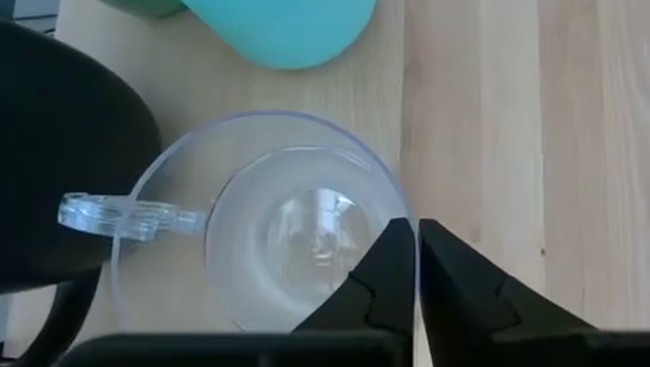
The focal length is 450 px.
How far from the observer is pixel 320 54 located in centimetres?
20.4

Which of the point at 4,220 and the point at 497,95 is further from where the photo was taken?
the point at 497,95

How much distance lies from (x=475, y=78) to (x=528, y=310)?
0.319 m

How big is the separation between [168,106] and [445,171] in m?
0.207

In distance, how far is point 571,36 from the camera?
0.336m

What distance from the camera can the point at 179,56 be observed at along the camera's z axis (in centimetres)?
23.9

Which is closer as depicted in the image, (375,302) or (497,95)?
(375,302)

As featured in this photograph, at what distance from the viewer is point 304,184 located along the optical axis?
153 mm

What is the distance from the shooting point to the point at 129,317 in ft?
0.744

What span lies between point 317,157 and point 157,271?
11.9 cm

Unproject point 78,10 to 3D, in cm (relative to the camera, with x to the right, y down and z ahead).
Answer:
(-13.5, -9.6, 25.8)

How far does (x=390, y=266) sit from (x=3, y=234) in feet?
0.414

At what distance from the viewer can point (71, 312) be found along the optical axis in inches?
7.79

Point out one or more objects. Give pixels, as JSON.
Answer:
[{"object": "clear cup", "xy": [274, 237]}]

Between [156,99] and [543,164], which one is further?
[543,164]

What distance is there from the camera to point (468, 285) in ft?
0.231

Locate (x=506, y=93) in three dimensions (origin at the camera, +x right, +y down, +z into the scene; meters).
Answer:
(0.145, -0.072, 0.342)

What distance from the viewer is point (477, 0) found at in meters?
0.356
